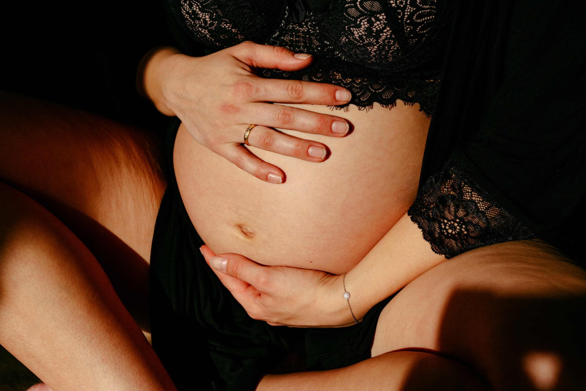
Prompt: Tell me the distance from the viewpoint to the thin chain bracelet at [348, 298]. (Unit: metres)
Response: About 0.365 m.

